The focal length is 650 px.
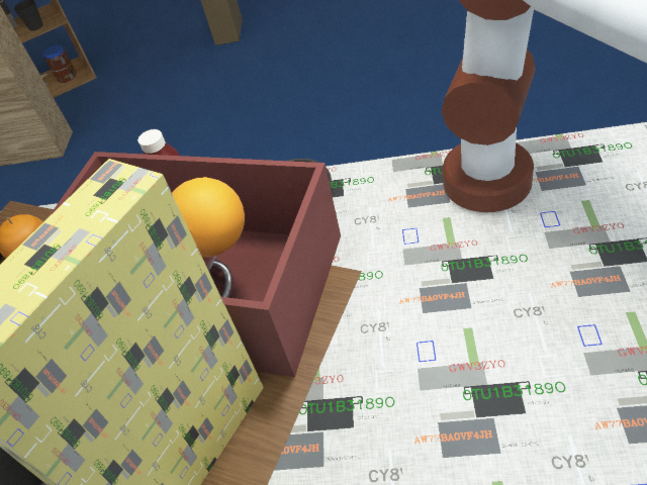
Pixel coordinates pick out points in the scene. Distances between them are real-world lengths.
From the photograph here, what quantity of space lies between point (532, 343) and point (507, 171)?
217mm

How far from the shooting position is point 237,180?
2.491 ft

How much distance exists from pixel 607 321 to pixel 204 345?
402 millimetres

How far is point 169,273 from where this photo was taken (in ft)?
1.605

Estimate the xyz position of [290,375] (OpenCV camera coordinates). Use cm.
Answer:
(-3.4, 13.9, 67.5)

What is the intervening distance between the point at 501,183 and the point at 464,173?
4.7 cm

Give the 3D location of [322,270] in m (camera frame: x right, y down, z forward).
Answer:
(-0.001, 0.032, 0.739)

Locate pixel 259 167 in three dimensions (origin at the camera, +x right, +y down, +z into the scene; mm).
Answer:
(-73, -85, 732)

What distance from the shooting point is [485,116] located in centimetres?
68.7

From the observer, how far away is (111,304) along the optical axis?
0.444m

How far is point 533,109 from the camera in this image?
2053 millimetres

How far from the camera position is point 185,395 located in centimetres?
55.2

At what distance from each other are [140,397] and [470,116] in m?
0.439

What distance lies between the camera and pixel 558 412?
23.79 inches

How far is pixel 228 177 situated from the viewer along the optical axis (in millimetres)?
759

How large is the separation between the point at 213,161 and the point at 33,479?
1.250 feet

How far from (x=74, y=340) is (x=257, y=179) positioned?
36.5 cm

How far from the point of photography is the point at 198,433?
1.925 ft
